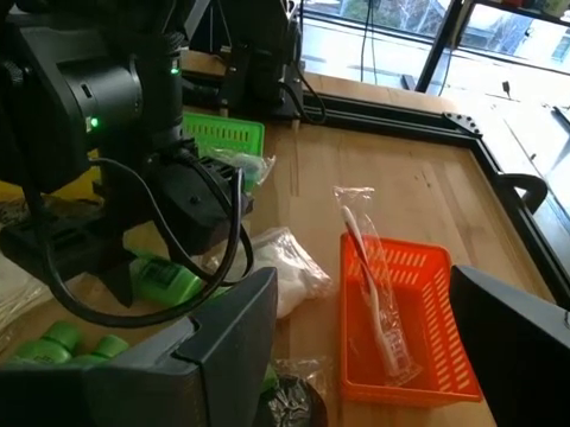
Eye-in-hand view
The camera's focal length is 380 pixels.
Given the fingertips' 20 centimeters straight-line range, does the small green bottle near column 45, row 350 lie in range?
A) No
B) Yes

A) No

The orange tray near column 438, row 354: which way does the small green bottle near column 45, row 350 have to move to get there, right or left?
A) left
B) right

B) right

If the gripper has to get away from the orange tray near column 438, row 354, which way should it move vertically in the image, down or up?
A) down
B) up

B) up

